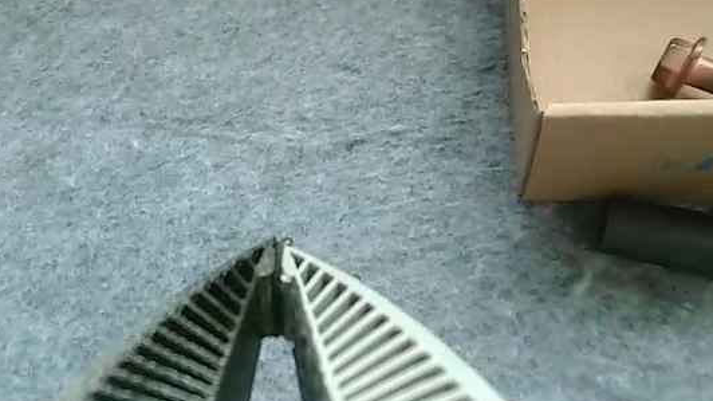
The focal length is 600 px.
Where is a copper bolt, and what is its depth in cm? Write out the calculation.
Location: (684, 65)
Opposite edges: (698, 87), (699, 37)
Size in the image = √((699 − 698)² + (87 − 37)²) = 50 px
Real size ≈ 1.5 cm
Distance from the camera = focal length × real size / size in the image = 600 × 1.5 / 50 = 18.0 cm
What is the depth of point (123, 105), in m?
0.256
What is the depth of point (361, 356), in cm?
9.6
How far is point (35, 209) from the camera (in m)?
0.238
